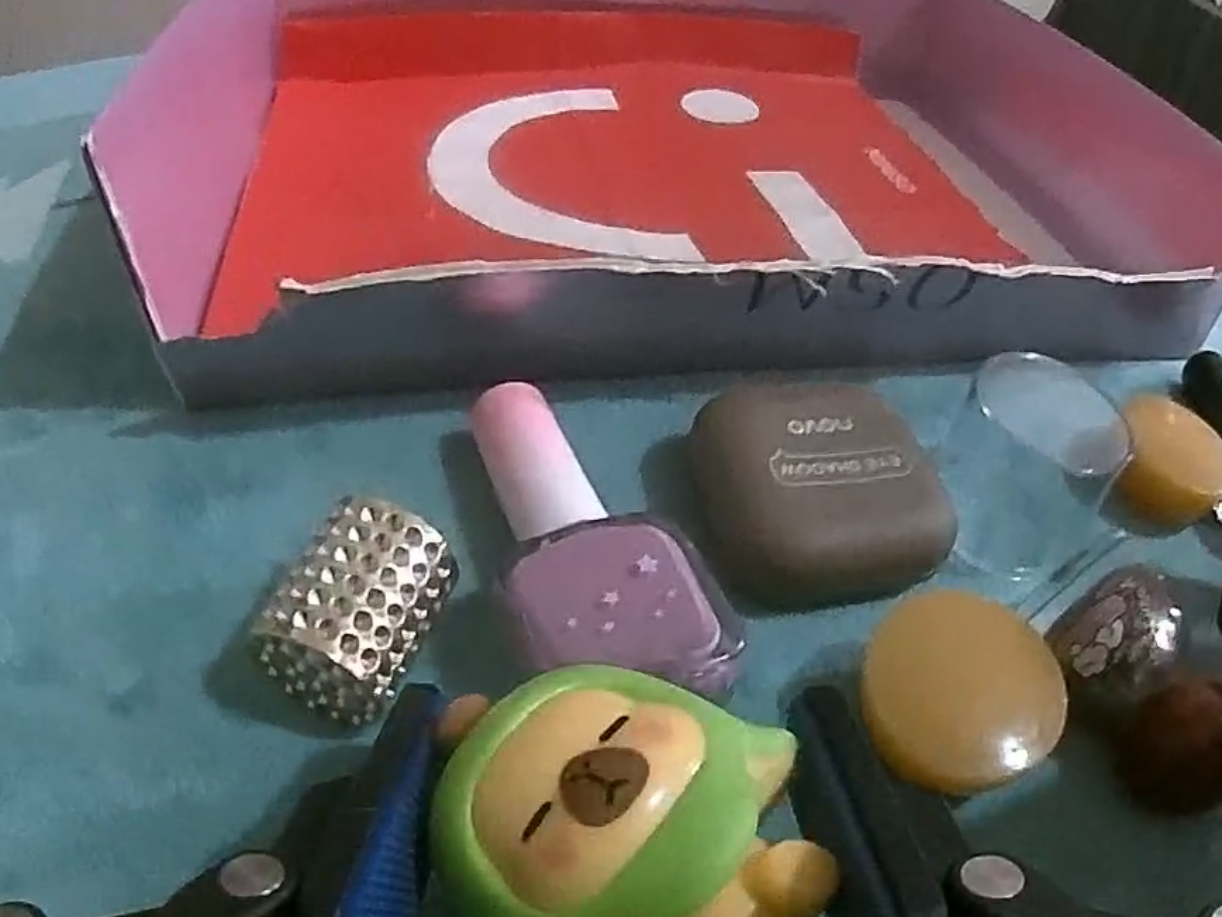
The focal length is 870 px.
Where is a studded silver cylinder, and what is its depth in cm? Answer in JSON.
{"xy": [354, 607], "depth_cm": 12.7}
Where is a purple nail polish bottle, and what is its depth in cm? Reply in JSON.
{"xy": [596, 588], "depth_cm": 13.9}
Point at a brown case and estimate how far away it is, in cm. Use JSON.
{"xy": [822, 499], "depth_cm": 16.0}
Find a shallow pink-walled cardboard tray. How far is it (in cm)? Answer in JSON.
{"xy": [1152, 213], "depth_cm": 25.7}
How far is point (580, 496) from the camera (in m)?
0.157
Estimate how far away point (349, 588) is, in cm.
12.9
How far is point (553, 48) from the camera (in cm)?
33.0
